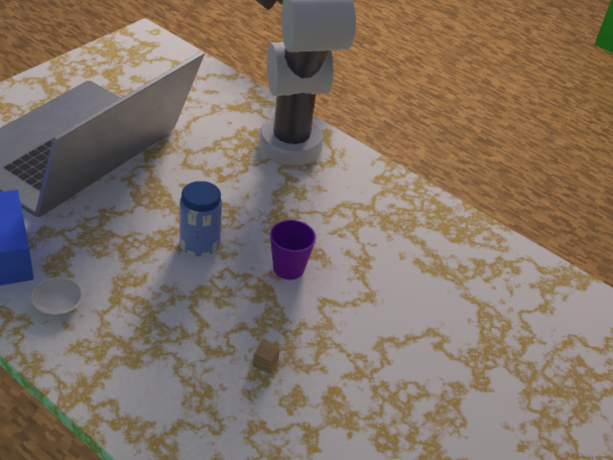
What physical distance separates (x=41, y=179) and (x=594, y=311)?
1.00 m

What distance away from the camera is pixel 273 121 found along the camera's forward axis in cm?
176.3

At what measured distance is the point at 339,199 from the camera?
5.462 feet

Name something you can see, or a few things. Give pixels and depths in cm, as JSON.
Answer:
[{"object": "block", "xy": [266, 357], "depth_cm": 133.5}, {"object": "bowl", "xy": [56, 296], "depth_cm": 141.3}, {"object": "cup", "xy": [291, 240], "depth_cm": 151.4}]

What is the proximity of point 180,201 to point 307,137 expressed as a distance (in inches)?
14.05

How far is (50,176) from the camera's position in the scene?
1453 mm

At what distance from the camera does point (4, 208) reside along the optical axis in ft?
4.75

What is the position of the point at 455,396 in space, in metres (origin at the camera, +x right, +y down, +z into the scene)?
(0.225, 0.253, 1.356)

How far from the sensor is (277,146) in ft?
5.59

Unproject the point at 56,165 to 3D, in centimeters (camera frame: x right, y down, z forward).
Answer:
(-40.7, -10.4, 144.2)

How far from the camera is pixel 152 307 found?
1423 millimetres

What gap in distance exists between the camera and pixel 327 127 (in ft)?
5.99

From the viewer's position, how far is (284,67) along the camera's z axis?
1588 millimetres

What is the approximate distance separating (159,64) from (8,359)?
2.747 feet
